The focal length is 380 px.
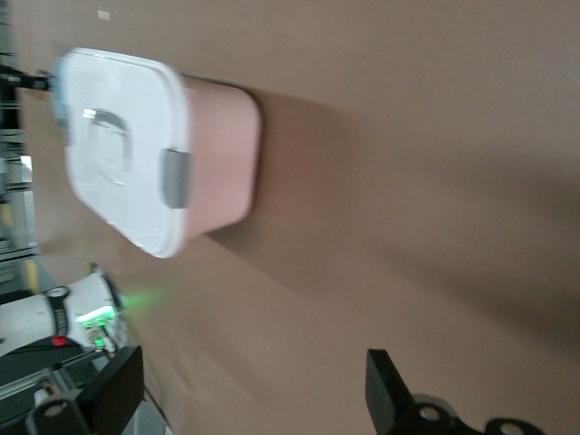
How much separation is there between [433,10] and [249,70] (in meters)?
0.26

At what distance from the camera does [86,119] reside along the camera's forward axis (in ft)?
1.73

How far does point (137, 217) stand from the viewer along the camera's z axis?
48.6cm

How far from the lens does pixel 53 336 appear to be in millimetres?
898

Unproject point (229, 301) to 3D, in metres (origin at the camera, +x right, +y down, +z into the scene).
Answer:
(-0.103, 0.144, 0.652)

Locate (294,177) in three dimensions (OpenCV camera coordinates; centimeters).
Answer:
(0.6, -5.3, 50.6)

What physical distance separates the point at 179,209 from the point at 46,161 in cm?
103.7

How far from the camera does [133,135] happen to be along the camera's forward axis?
44.9cm

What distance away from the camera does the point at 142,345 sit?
93.3 centimetres

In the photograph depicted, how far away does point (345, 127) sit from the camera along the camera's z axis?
1.449 feet

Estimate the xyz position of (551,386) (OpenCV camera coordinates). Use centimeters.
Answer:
(23.3, 15.1, 34.0)

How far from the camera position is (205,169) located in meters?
0.45

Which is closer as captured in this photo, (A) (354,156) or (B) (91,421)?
(B) (91,421)

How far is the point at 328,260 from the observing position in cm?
49.1

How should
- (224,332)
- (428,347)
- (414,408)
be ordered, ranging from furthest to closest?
1. (224,332)
2. (428,347)
3. (414,408)

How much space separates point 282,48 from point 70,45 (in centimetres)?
73.9

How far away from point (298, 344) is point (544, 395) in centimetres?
30.2

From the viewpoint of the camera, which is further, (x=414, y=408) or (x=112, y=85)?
(x=112, y=85)

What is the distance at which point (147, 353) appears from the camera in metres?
0.92

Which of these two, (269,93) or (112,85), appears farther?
(269,93)

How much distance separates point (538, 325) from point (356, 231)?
0.20 metres

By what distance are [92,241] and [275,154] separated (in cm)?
76.4

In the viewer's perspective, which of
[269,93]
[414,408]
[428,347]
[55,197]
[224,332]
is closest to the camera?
[414,408]
